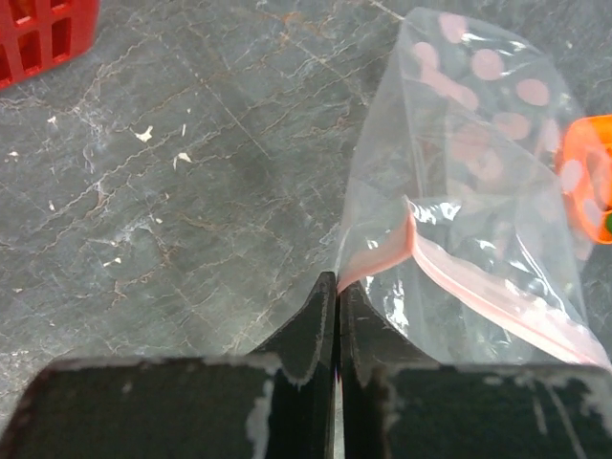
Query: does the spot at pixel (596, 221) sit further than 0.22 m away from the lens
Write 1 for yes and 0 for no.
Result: 1
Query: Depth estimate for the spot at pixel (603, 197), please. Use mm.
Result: 384
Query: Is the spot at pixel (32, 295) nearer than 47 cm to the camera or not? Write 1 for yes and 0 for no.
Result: 1
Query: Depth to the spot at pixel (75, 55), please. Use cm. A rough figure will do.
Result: 23
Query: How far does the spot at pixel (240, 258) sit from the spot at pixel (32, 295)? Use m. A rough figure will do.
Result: 0.11
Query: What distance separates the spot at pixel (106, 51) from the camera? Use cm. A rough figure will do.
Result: 25
